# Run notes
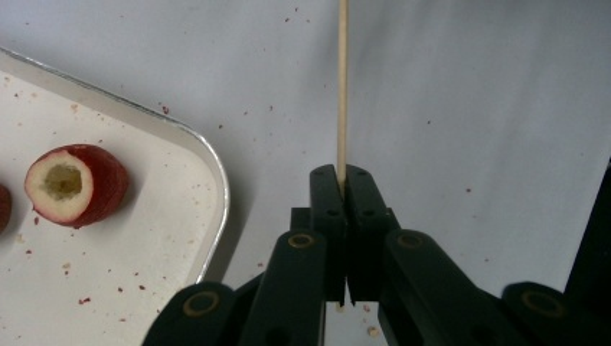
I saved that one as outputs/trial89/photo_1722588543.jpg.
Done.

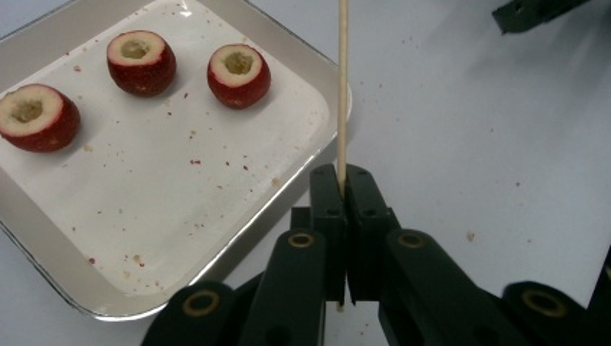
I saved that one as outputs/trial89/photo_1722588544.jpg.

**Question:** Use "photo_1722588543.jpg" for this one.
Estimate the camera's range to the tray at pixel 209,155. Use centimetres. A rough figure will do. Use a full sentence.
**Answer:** From the lens, the tray at pixel 209,155 is about 12 centimeters away.

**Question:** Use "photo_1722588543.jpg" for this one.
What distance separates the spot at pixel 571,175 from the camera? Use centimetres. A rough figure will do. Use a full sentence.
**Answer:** Seen from the camera, the spot at pixel 571,175 lies at a depth of 13 centimeters.

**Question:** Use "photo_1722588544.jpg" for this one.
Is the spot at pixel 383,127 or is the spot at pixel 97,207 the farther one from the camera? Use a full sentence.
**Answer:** Comparing how far the spot at pixel 383,127 and the spot at pixel 97,207 are from the camera, the farther is the spot at pixel 383,127.

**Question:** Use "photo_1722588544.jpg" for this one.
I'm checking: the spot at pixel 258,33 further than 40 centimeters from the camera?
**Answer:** No

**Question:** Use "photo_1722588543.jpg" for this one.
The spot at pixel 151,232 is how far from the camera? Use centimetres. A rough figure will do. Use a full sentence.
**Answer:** The camera sees the spot at pixel 151,232 at a depth of 13 centimeters.

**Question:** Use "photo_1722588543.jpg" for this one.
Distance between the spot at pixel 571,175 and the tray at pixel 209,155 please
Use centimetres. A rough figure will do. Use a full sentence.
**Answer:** The vector from the spot at pixel 571,175 to the tray at pixel 209,155 has a length of 15 centimeters.

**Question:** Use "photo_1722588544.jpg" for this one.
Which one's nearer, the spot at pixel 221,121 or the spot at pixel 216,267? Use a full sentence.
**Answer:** Of the spot at pixel 221,121 and the spot at pixel 216,267, the one in front from the camera's view is the spot at pixel 216,267.

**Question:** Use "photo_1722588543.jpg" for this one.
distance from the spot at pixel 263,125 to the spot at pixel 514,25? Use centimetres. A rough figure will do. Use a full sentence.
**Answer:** The spot at pixel 514,25 lies at a distance from the spot at pixel 263,125 of about 12 centimeters.

